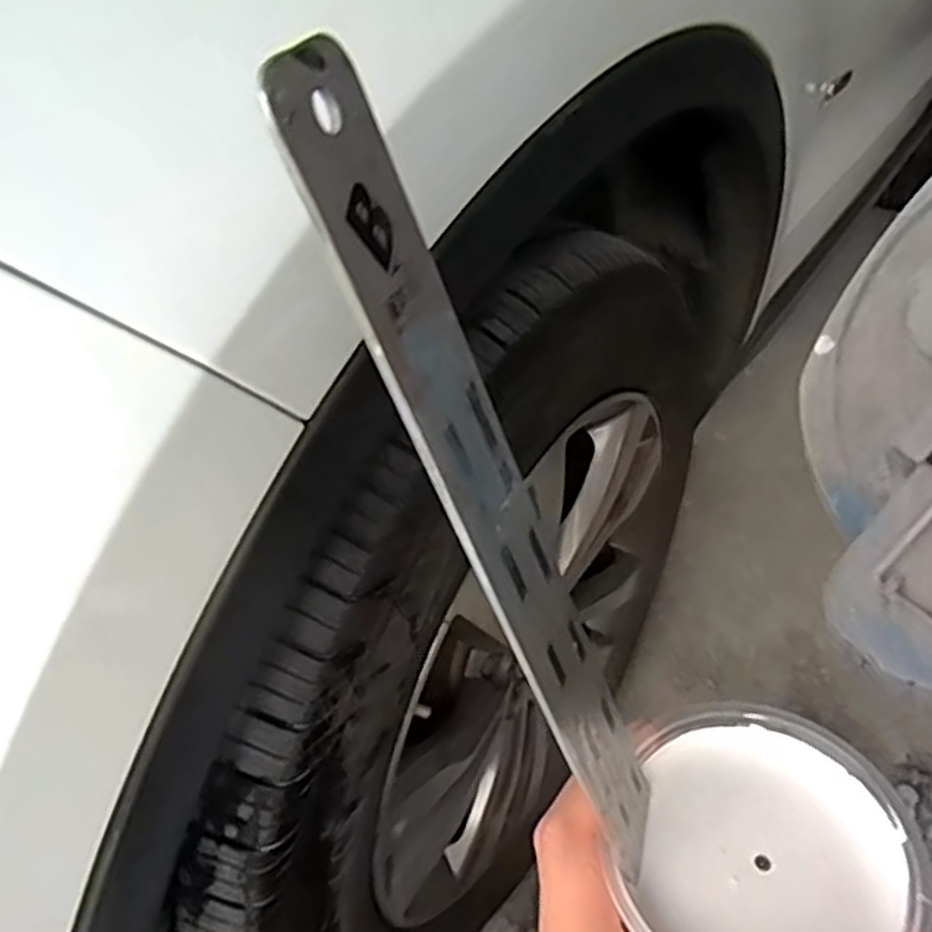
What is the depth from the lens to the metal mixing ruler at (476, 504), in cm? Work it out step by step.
Opposite edges: (290, 47), (635, 882)
True size parallel to the image plane ≈ 19.6 cm
Apparent size = √((635 − 290)² + (882 − 47)²) = 903 px
Focal length ≈ 820 px
Distance from the camera = focal length × true size ÷ apparent size = 820 × 19.6 ÷ 903 = 17.8 cm
